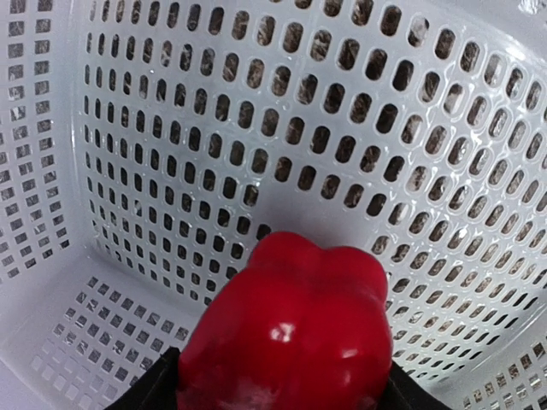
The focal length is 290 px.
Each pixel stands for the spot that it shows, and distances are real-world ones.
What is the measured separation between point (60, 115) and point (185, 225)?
91 millimetres

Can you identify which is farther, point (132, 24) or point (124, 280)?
point (124, 280)

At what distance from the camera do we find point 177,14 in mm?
92

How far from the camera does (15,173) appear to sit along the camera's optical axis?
4.49 inches

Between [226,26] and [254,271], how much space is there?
0.08m

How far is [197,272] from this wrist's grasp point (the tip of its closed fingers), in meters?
0.08

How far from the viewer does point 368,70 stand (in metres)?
0.09

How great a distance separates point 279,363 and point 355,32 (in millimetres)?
98

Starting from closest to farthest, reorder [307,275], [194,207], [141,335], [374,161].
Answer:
1. [307,275]
2. [374,161]
3. [194,207]
4. [141,335]

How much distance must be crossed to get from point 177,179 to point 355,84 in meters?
0.09

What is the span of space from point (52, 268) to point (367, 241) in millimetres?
191

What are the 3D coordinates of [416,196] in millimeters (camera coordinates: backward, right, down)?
(-99, 56, -4)

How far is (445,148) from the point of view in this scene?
0.288ft

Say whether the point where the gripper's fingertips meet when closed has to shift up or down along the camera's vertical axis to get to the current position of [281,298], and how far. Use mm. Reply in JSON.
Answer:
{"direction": "up", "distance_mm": 32}

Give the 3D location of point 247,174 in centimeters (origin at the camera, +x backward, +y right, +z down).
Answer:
(-11.6, -0.8, -1.3)

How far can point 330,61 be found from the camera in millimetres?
87

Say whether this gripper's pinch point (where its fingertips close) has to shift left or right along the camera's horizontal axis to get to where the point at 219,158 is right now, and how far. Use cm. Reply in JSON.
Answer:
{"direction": "left", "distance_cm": 2.1}

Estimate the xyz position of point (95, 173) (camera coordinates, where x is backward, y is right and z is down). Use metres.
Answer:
(-0.144, -0.096, -0.018)

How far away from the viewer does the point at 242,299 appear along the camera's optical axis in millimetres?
69

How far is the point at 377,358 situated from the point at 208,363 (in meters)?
0.04

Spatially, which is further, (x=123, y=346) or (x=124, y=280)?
(x=124, y=280)

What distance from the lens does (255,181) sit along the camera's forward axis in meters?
0.12

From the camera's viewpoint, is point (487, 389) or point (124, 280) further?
point (124, 280)

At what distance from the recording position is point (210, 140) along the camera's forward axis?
11.5cm

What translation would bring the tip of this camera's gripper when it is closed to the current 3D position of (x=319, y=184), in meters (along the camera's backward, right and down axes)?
(-0.017, 0.017, -0.062)

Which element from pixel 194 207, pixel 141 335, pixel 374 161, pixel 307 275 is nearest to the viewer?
pixel 307 275

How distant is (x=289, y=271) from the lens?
0.08m
